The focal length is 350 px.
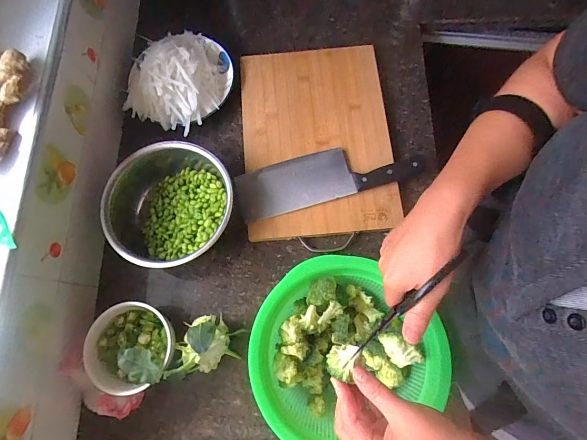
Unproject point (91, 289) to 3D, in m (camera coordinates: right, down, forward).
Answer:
(-0.298, 0.103, 0.511)

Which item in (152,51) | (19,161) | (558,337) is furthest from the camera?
(152,51)

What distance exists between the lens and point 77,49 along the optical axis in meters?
0.487

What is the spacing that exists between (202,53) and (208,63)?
1.8cm

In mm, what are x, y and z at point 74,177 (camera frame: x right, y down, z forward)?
(-299, -58, 473)

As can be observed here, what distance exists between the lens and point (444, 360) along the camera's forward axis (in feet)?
1.340

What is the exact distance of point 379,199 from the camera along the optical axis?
53.9 centimetres

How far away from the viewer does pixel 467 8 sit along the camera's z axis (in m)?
0.685

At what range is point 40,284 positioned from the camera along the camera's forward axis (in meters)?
0.414

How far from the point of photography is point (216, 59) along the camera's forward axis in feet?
1.987

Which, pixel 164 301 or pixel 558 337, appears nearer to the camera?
pixel 558 337

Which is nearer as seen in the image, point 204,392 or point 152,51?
point 204,392

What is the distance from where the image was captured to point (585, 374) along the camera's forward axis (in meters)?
0.232

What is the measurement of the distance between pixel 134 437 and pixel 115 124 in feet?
1.571

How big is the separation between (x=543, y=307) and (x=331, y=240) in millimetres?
309

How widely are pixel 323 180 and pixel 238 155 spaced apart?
154 mm

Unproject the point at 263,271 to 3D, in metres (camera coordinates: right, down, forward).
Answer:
(-0.047, 0.080, 0.532)

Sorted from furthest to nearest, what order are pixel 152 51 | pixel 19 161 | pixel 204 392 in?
1. pixel 152 51
2. pixel 204 392
3. pixel 19 161

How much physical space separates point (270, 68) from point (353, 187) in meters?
0.264

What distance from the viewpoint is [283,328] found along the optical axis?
43.9 centimetres

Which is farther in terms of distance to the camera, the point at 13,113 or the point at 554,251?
the point at 13,113

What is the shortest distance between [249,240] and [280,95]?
0.259 m

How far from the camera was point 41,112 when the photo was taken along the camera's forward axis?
1.416 feet
